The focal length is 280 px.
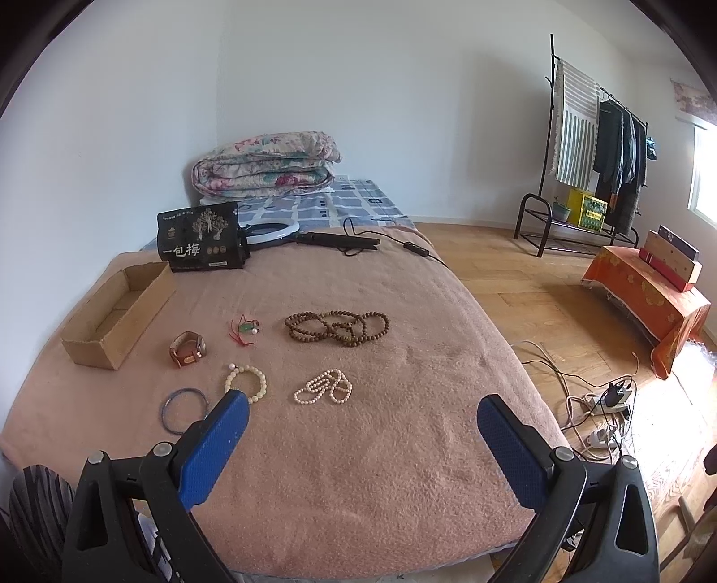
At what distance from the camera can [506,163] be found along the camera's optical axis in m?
1.66

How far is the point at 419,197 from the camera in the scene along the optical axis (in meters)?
1.81

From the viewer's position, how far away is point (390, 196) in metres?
1.78

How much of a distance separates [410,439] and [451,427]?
0.168 ft

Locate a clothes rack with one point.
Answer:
(592, 148)

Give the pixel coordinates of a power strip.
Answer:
(602,407)

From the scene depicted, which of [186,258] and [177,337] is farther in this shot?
[186,258]

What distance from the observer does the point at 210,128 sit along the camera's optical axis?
1.22m

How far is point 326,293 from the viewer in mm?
497

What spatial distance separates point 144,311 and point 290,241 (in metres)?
0.42

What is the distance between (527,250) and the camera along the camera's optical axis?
5.388 ft

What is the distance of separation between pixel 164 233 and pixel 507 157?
85.32 inches

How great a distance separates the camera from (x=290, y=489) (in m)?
0.22

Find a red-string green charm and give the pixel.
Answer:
(244, 328)

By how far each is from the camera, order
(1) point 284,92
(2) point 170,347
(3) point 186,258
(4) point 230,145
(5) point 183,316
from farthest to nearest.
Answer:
1. (1) point 284,92
2. (4) point 230,145
3. (3) point 186,258
4. (5) point 183,316
5. (2) point 170,347

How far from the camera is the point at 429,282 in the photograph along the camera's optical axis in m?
0.54

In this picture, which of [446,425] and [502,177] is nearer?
[446,425]

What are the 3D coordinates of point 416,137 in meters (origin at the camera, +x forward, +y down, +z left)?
(1.544, -1.159, -0.372)

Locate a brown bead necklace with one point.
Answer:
(337, 328)

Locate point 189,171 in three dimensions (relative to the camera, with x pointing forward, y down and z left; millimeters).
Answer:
(1096, -727, 886)

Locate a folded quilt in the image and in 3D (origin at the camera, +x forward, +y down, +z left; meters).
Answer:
(265, 164), at (1.137, -0.708, 0.457)

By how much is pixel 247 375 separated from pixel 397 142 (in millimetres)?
1756

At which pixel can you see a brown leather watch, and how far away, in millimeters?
(187, 349), 362 millimeters
